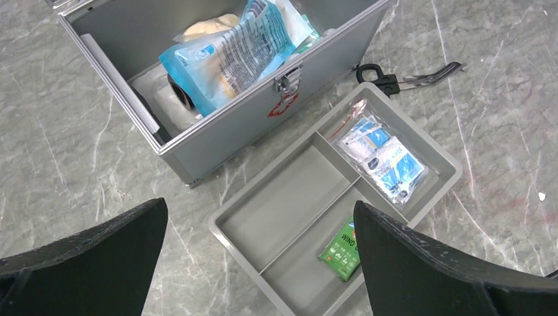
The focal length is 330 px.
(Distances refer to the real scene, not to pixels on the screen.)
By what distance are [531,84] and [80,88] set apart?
55.8 cm

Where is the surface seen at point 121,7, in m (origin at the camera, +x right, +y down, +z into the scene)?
(-0.147, -0.141, 0.306)

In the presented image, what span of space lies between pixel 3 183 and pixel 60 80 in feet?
0.43

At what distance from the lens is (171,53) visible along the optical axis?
28.6 centimetres

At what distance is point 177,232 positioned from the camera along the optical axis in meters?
0.34

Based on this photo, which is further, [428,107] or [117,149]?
[428,107]

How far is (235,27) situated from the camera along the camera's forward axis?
1.033 feet

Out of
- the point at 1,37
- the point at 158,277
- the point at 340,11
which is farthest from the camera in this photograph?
the point at 1,37

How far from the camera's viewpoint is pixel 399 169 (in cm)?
36.0

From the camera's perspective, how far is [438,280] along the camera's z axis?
7.4 centimetres

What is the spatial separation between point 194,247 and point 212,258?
2.2 centimetres

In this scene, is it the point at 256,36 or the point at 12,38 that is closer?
the point at 256,36

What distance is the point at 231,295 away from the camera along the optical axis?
1.063 feet

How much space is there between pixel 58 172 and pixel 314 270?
0.30 metres

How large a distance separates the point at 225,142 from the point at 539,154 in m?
0.37

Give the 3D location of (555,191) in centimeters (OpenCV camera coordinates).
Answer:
(31.9, 3.8, 38.0)

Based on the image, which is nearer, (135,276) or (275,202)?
(135,276)

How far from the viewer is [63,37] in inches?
15.86

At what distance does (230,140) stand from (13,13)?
345 millimetres

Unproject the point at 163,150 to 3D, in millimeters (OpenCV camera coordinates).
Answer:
(-85, -6, 241)

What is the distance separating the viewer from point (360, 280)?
304mm

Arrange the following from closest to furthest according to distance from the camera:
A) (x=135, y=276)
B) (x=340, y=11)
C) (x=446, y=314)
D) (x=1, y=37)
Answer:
(x=446, y=314) < (x=135, y=276) < (x=340, y=11) < (x=1, y=37)

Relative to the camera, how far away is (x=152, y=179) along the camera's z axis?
35.5 cm
